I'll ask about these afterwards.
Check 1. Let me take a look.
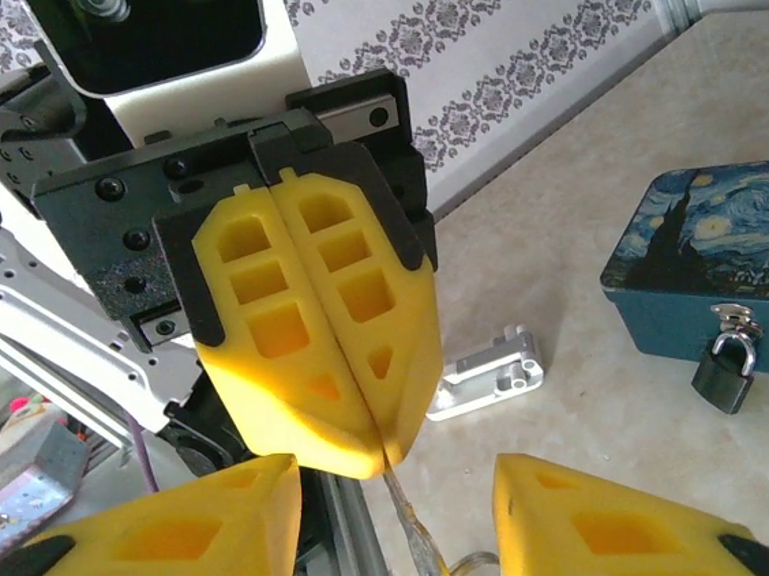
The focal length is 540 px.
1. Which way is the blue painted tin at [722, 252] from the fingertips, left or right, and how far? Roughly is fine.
Right by 0.21 m
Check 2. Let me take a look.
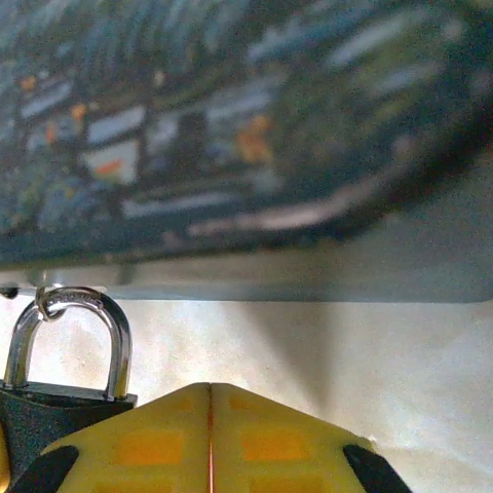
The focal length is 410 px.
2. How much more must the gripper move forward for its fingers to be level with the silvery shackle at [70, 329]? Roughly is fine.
0.06 m
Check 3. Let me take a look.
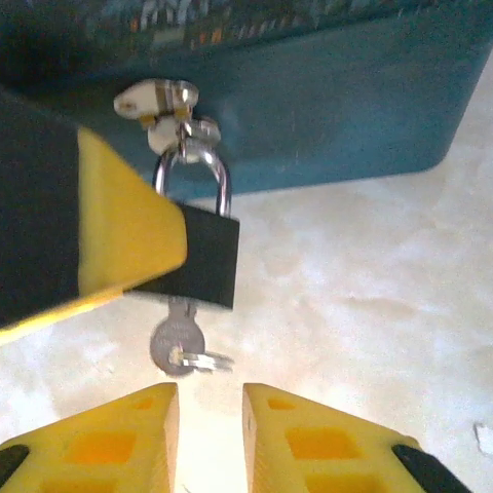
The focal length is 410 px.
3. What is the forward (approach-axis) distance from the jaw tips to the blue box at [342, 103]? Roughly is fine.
0.04 m
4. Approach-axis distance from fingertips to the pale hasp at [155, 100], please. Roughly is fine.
0.04 m
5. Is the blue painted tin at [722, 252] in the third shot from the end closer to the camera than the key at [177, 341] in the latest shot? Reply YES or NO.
NO
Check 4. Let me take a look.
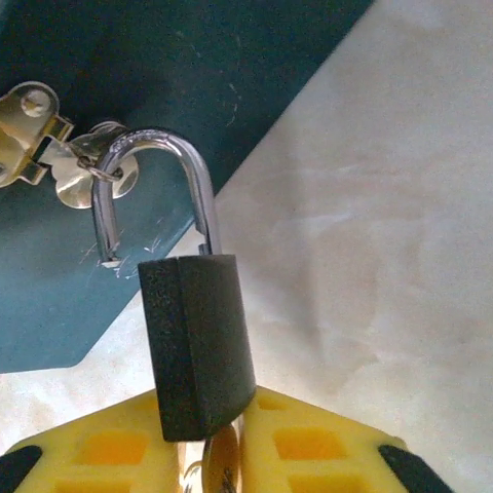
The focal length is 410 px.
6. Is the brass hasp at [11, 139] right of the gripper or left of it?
Left
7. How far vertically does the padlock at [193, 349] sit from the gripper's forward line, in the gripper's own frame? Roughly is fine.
Up by 0.03 m
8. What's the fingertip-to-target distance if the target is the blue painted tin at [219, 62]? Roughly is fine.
0.08 m
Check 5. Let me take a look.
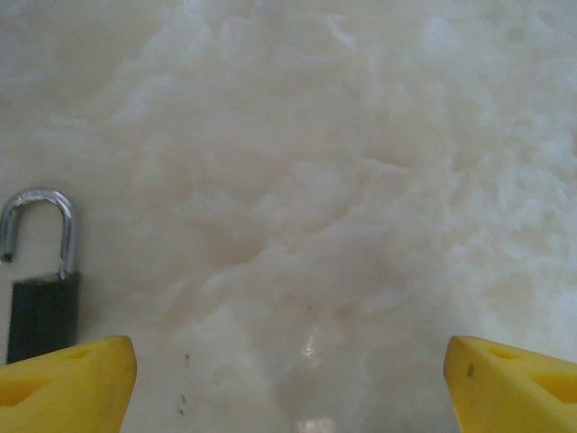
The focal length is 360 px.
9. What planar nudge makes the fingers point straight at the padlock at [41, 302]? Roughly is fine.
Left by 0.07 m / up by 0.00 m
